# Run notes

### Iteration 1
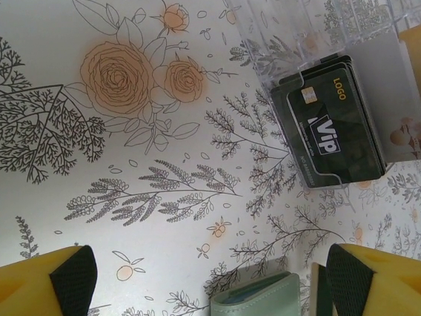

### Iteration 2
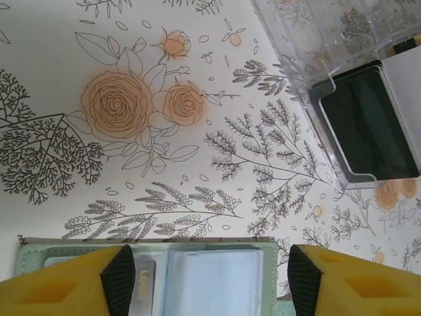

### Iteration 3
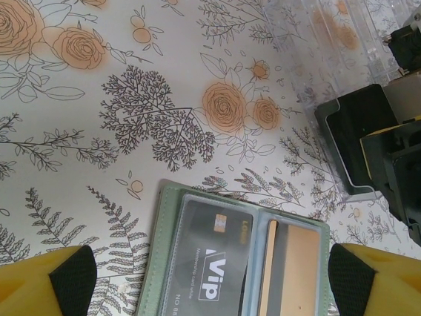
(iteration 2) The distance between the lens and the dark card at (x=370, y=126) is 21.6 centimeters.
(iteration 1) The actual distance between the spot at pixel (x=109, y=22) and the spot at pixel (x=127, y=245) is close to 12.0 centimeters.
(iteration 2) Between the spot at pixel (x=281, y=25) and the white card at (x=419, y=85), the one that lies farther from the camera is the spot at pixel (x=281, y=25).
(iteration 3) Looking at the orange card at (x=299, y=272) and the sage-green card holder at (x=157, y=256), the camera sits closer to the sage-green card holder.
